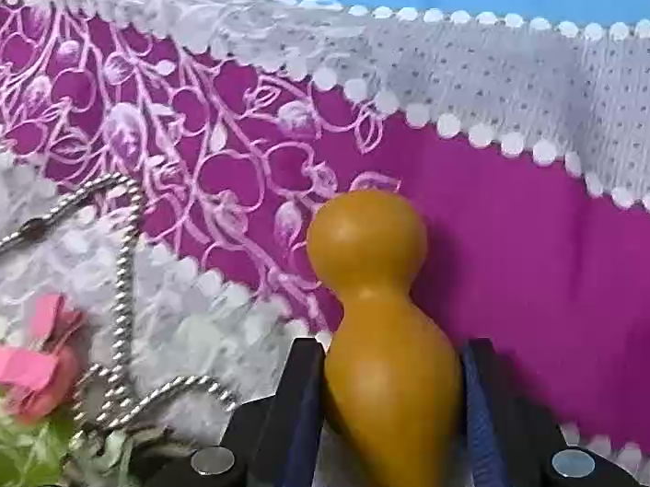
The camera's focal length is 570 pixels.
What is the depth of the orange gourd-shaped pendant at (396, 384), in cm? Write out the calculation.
Actual size ≈ 2.7 cm
Endpoints: (327, 394), (462, 376)
Size in the image = √((462 − 327)² + (394 − 376)²) = 136 px
Depth = focal length × actual size / size in the image = 570 × 2.7 / 136 = 11.3 cm
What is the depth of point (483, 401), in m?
0.097
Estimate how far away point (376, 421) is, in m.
0.101
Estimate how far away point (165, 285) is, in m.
0.144
